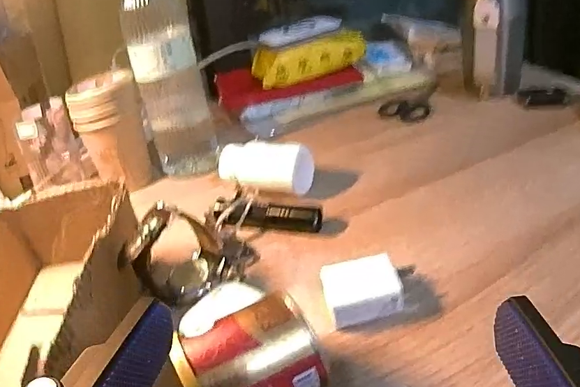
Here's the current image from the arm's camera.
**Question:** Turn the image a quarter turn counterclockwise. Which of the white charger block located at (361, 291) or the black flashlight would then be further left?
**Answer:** the black flashlight

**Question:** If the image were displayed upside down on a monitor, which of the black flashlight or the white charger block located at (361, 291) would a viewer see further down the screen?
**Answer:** the black flashlight

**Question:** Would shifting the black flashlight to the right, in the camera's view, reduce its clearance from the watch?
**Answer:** no

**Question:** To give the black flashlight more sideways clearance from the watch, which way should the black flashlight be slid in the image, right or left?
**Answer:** right

